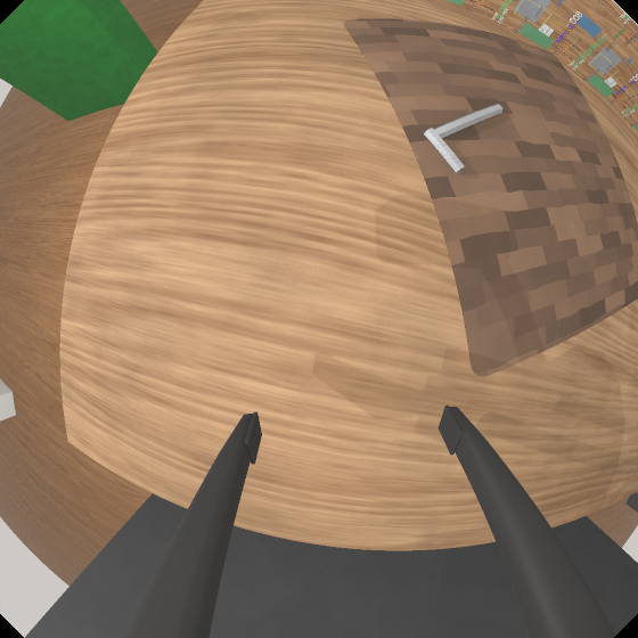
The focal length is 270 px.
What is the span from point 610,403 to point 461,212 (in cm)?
23.8

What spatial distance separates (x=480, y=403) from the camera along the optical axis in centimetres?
14.2

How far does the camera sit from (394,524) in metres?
0.149

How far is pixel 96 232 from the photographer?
142 millimetres

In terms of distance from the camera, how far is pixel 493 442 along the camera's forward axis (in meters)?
0.143

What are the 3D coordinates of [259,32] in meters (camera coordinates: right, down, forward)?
(-0.049, -0.237, 0.128)

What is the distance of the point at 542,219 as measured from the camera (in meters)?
0.132

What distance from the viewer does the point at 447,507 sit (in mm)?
147

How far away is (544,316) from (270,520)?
23.3 centimetres

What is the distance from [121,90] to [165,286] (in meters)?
1.336

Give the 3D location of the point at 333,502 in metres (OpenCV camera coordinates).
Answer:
(0.009, 0.120, 0.148)

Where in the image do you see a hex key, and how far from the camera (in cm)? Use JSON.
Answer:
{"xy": [455, 128], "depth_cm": 12.5}

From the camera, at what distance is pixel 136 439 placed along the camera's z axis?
0.151m

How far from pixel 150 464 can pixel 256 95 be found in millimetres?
269

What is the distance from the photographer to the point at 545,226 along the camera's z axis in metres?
0.132
